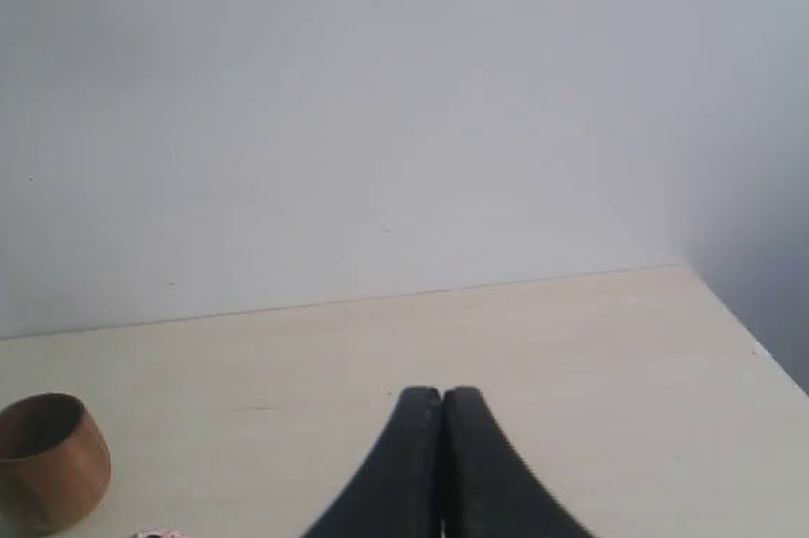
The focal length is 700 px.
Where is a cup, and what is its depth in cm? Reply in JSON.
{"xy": [33, 438], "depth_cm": 49.1}
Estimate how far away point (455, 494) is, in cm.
8.8
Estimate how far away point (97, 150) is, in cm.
57.9
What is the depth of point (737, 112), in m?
0.65
